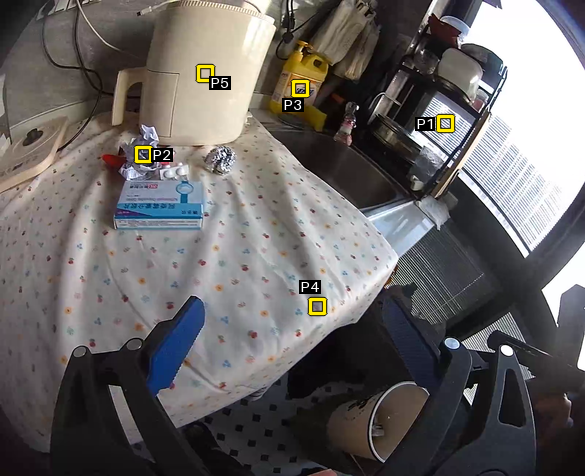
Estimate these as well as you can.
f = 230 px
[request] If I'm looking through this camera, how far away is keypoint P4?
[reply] 9.0 inches
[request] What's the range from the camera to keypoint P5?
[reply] 9.8 inches
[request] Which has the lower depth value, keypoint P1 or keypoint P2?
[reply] keypoint P2
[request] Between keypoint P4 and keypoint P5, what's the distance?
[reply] 13.6 inches
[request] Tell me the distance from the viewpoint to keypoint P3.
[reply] 21.8 inches
